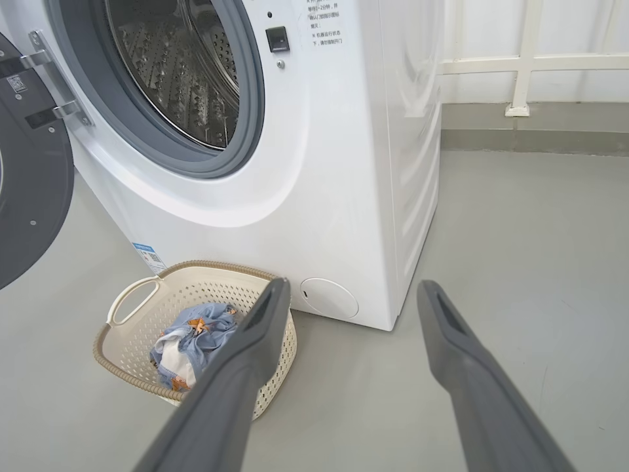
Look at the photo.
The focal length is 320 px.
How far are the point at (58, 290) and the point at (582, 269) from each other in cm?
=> approximately 118.9 cm
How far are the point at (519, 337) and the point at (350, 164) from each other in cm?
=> approximately 39.3 cm
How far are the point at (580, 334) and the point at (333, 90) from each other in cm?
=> approximately 51.2 cm
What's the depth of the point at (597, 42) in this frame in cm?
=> approximately 80.1 cm
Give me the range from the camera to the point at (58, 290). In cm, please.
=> approximately 86.5 cm
